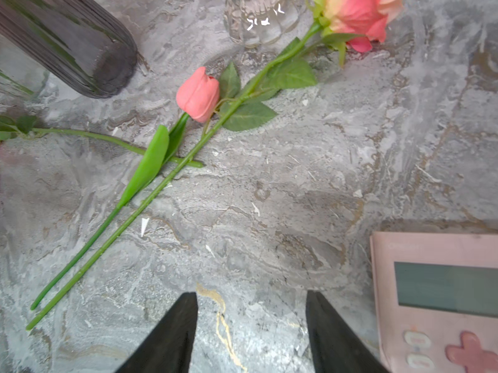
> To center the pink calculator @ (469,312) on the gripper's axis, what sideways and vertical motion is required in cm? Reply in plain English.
11.7 cm to the right and 2.2 cm down, roughly.
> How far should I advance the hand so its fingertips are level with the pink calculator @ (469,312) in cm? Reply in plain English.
About 1.1 cm.
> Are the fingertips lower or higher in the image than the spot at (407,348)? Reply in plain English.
In the image, the fingertips appear higher than the spot at (407,348).
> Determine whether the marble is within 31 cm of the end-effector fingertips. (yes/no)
Yes
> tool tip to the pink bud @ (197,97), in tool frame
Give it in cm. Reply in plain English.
The move is 5.4 cm to the left, 6.8 cm up and 14.5 cm forward.
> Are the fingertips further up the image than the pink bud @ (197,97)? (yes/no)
No.
